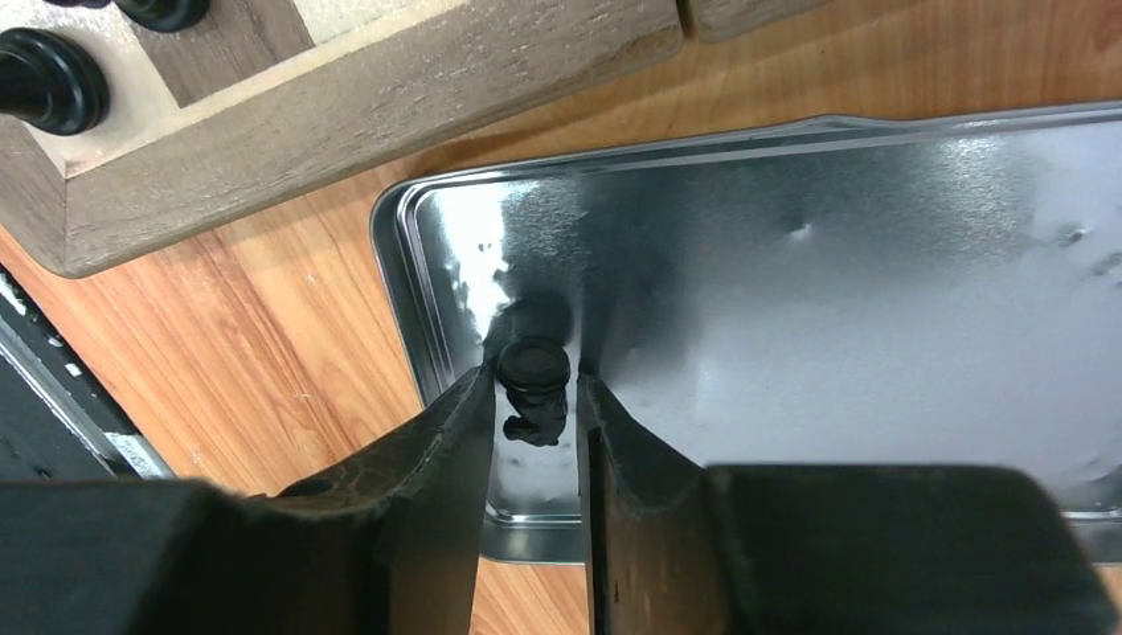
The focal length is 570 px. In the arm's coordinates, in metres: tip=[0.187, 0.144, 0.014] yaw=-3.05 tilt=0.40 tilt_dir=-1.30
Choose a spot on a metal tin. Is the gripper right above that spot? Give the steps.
Metal tin: at (827, 283)
Going straight down, the gripper lands at: (532, 382)
Error right in the picture ≈ 0.069 m
Error up in the picture ≈ 0.031 m
Picture right, in the arm's axes = (cos(yaw), sin(yaw)) = (cos(-3.05), sin(-3.05)) = (-0.996, -0.091)
Picture up, in the arm's axes = (-sin(yaw), cos(yaw)) = (0.091, -0.996)
Move = error right × picture right + error up × picture up = 0.069 × (-0.996, -0.091) + 0.031 × (0.091, -0.996) = (-0.066, -0.037) m
New position = tip + move = (0.187, 0.144) + (-0.066, -0.037) = (0.121, 0.107) m
Length of the move = √((-0.066)² + (-0.037)²) = 0.076 m
Lined up (within 0.02 m)? 0.076 ≥ 0.02, so no
